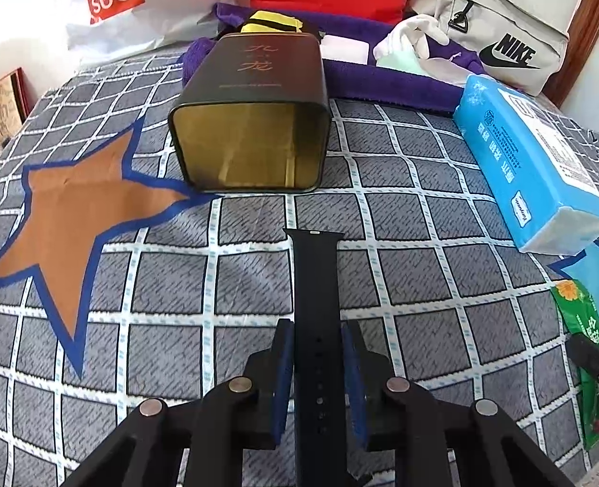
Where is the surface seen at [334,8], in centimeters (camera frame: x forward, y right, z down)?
(31.8, 4.3, -33.7)

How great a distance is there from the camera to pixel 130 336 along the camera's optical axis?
11.7cm

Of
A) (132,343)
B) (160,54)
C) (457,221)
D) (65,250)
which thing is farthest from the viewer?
(160,54)

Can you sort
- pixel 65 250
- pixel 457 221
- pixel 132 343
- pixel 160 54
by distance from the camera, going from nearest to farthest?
pixel 132 343
pixel 65 250
pixel 457 221
pixel 160 54

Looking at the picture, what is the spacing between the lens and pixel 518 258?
0.159 metres

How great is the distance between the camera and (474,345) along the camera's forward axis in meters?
0.126

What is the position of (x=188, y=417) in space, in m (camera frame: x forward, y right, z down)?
(0.070, -0.033, 0.050)

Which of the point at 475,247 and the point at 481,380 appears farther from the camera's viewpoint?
the point at 475,247

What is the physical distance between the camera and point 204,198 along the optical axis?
6.52 inches

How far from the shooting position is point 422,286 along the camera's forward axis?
145 millimetres

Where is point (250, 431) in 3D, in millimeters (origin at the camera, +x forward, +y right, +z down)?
(65, -14, 49)

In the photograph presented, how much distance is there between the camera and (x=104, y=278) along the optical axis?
0.428 ft

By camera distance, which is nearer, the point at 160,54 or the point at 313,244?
the point at 313,244

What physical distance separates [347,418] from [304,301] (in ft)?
0.186

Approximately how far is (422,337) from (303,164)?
109 mm

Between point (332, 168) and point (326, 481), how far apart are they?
174 mm

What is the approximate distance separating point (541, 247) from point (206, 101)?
0.225 meters

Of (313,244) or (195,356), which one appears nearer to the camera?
(195,356)

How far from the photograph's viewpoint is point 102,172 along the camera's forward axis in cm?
17.2

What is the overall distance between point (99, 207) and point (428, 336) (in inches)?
8.08

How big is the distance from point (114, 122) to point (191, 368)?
22.4 cm

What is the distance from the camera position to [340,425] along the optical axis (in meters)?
0.100

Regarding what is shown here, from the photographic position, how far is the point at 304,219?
16.2 centimetres
